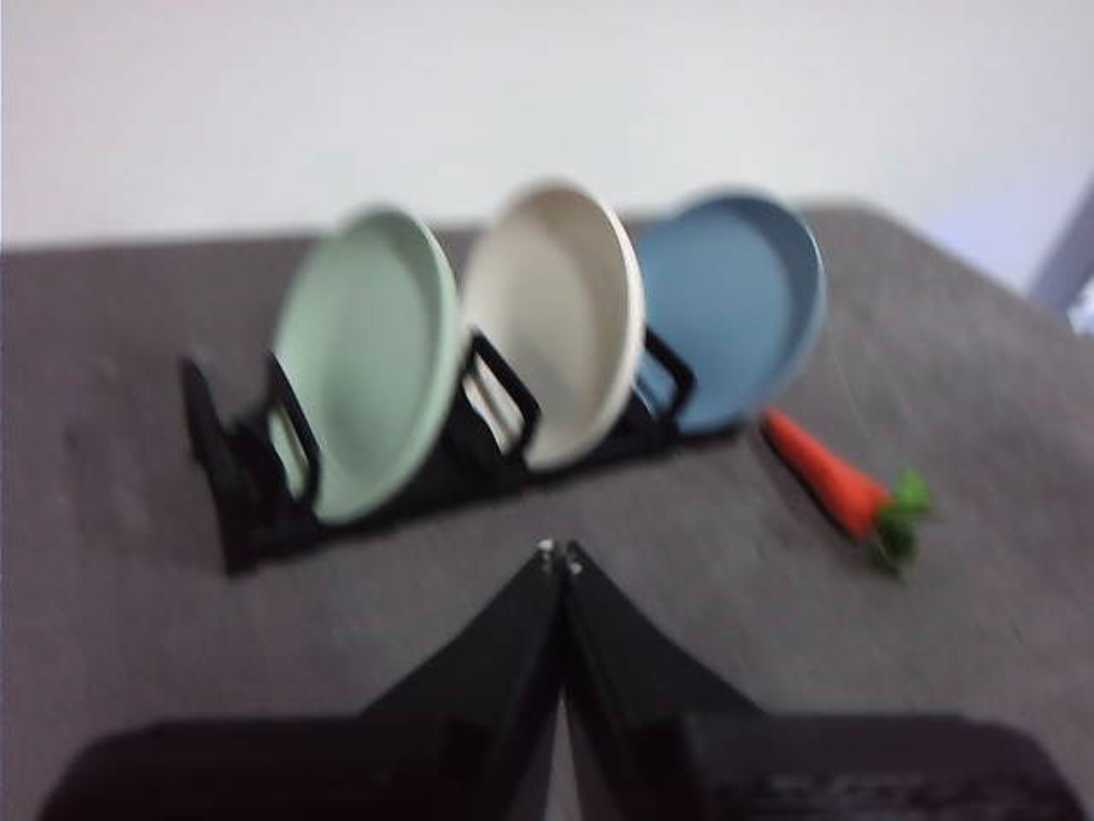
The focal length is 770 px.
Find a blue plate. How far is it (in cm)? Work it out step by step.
Location: (730, 269)
Edge pixels: (657, 331), (824, 282)
Size in the image = sqrt((824 - 657)**2 + (331 - 282)**2) = 174 px
Actual size ~ 13.8 cm
Depth = focal length * actual size / size in the image = 770 * 13.8 / 174 = 61.1 cm
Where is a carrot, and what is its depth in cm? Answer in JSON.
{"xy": [876, 513], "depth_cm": 55.4}
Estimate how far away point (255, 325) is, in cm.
65.4
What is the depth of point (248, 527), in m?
0.43
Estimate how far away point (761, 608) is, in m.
0.51
